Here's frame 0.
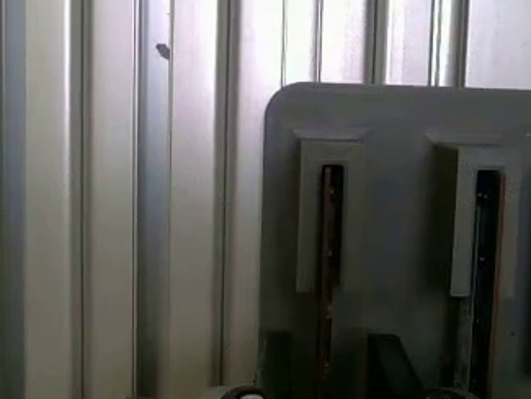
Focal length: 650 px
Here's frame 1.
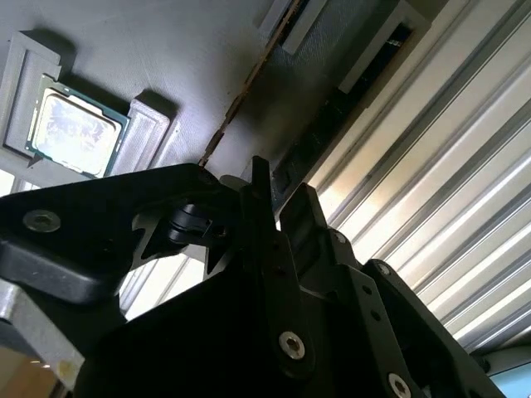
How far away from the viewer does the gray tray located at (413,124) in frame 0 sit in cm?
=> Approx. 16.6 centimetres.
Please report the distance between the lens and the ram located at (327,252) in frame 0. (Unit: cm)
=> Approx. 15.0 centimetres.
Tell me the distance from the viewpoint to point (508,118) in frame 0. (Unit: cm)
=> Approx. 16.5 centimetres.
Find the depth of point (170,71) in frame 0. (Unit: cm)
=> Approx. 17.5 centimetres.
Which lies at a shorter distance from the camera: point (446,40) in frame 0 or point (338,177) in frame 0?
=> Point (338,177) in frame 0.
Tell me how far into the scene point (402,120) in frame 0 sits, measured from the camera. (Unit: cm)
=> Approx. 16.6 centimetres.
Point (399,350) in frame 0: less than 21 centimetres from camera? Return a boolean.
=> True
